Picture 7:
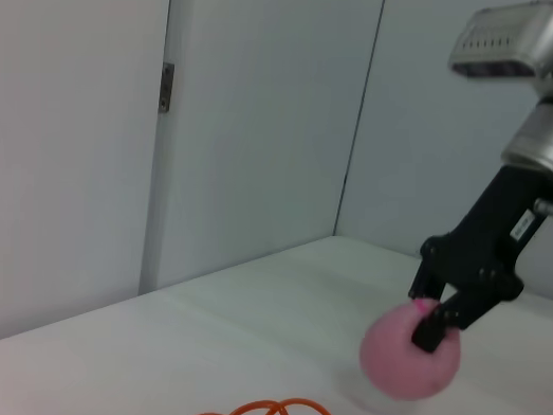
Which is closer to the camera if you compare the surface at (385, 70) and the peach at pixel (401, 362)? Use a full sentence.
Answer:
The nearer to the camera, of the surface at (385, 70) and the peach at pixel (401, 362), is the peach at pixel (401, 362).
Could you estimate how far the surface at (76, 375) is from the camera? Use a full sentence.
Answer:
The estimated depth of the surface at (76, 375) from the camera is 455 millimeters.
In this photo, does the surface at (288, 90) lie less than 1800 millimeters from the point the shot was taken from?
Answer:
Yes
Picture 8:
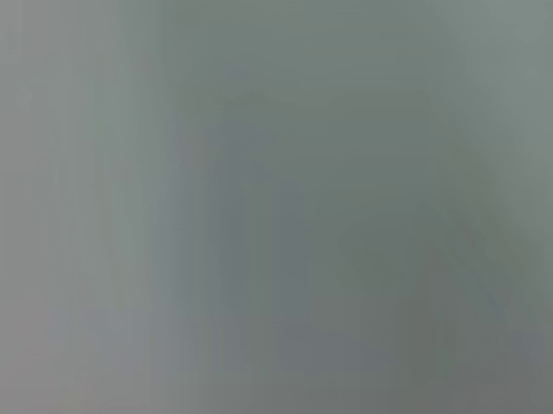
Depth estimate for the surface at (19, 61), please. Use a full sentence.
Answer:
The distance between the lens and the surface at (19, 61) is 306 millimeters.
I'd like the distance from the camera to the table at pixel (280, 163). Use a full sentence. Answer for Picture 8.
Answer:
The distance from the camera to the table at pixel (280, 163) is 323 millimeters.
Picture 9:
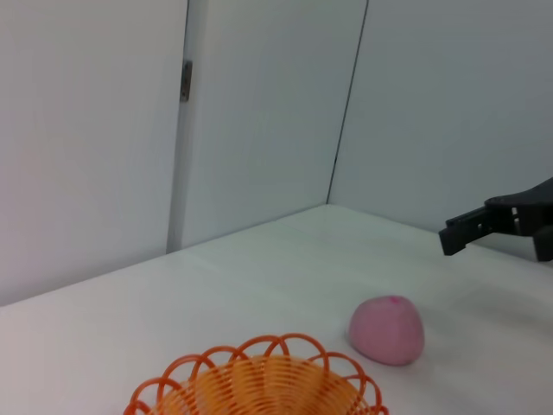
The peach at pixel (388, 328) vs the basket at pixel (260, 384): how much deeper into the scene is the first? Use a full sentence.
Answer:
With the basket at pixel (260, 384) set to zero depth, the peach at pixel (388, 328) sits at 76 millimeters.
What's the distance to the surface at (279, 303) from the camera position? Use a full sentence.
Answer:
The estimated depth of the surface at (279, 303) from the camera is 533 millimeters.
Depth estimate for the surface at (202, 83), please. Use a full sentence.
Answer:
The surface at (202, 83) lies at roughly 589 millimeters from the camera.
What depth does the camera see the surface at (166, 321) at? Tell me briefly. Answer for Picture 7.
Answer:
The surface at (166, 321) sits 564 millimeters from the camera.
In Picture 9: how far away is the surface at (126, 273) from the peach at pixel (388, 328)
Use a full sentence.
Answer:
From the peach at pixel (388, 328) to the surface at (126, 273) it is 272 millimeters.
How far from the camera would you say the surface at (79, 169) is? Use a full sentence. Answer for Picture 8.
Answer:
The camera is separated from the surface at (79, 169) by 298 millimeters.
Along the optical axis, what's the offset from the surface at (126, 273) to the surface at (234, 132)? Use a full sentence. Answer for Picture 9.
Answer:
From the viewpoint, the surface at (234, 132) is farther than the surface at (126, 273) by approximately 112 millimeters.
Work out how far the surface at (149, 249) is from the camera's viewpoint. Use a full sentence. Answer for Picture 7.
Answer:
The picture puts the surface at (149, 249) at a depth of 612 millimeters.
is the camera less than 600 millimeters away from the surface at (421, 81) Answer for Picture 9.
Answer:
No
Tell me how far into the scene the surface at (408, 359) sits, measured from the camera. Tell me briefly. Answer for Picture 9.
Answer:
The scene depth at the surface at (408, 359) is 447 millimeters.
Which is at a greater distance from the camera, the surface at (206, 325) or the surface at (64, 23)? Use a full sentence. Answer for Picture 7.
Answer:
Between the surface at (206, 325) and the surface at (64, 23), the object deeper in the scene is the surface at (206, 325).
